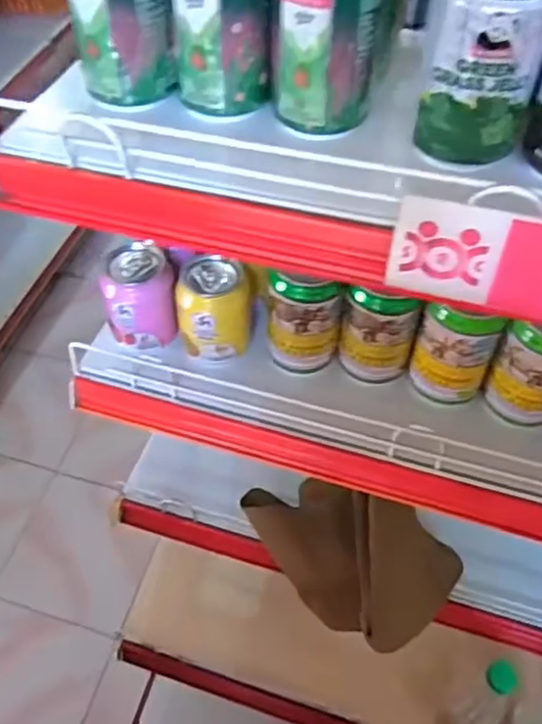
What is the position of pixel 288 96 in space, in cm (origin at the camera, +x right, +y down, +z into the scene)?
(1.1, -16.6, 40.5)

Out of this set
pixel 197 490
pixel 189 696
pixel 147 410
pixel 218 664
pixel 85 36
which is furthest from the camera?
pixel 189 696

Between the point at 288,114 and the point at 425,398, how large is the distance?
0.289 metres

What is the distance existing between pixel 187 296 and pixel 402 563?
365 millimetres

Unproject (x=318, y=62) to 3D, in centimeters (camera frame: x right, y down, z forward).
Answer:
(2.8, -17.6, 37.9)

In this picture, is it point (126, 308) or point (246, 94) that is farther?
point (126, 308)

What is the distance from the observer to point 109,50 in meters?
0.408

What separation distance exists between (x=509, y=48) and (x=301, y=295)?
0.840ft

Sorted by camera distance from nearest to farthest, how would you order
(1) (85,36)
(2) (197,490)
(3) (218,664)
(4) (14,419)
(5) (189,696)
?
(1) (85,36) < (2) (197,490) < (3) (218,664) < (5) (189,696) < (4) (14,419)

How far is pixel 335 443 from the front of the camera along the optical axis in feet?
1.898

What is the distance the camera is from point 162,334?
1.994 ft

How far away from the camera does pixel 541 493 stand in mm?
561

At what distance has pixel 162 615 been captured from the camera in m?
0.927

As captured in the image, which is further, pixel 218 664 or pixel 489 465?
pixel 218 664

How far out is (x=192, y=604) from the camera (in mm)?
940

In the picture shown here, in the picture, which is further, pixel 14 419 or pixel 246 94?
pixel 14 419

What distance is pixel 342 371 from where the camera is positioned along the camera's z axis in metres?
0.613

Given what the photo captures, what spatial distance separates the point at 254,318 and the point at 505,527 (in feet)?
0.930

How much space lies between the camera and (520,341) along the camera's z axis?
515mm

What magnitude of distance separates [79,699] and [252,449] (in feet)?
2.844

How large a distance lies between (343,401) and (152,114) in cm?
31.0

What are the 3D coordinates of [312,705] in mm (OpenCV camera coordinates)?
(54, 448, 892)

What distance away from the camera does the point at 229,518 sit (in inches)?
30.79
